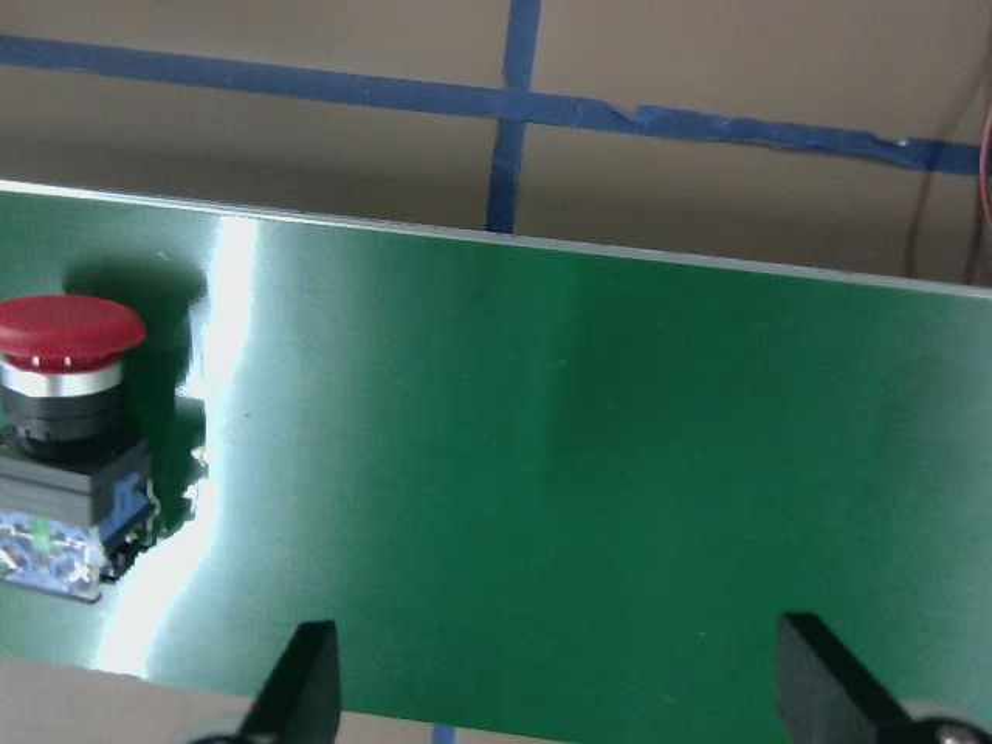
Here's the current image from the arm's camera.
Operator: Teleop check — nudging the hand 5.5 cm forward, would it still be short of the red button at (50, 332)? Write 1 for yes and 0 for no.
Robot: 0
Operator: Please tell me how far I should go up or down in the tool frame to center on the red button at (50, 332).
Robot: up: 6.5 cm
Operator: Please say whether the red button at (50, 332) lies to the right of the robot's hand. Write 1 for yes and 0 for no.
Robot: 0
